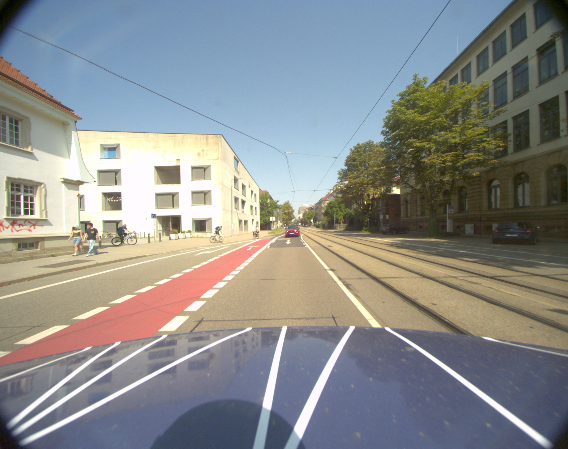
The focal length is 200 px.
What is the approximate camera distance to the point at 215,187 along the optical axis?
85.5 feet

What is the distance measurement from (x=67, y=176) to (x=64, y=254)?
14.4 ft

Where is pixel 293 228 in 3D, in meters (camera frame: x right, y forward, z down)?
(1.04, 26.09, 0.26)

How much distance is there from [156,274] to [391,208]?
43.8 meters

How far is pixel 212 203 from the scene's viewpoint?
2607 cm

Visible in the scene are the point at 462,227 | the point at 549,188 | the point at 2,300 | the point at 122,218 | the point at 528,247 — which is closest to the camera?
the point at 2,300

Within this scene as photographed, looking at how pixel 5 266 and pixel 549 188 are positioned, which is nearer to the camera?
pixel 5 266

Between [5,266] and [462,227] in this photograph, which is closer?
[5,266]

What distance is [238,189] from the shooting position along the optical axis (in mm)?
33354

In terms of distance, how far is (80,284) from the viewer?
638 centimetres

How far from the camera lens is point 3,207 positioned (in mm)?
8805

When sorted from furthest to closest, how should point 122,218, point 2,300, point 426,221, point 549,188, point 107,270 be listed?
point 426,221, point 122,218, point 549,188, point 107,270, point 2,300

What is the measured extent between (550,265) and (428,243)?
692cm

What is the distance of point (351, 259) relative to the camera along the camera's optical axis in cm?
835

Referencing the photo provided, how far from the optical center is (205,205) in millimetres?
26117

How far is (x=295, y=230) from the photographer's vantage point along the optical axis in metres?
26.1

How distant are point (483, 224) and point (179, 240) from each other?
31.6 metres

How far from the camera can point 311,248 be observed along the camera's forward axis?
12659 mm

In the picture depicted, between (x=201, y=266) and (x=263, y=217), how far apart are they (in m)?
49.7

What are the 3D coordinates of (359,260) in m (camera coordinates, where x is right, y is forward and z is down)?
(3.06, 8.19, 1.38)

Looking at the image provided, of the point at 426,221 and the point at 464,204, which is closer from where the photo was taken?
the point at 464,204

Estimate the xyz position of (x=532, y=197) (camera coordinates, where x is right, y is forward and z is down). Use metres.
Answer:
(19.63, 15.80, -2.28)

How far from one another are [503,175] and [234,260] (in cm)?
2440
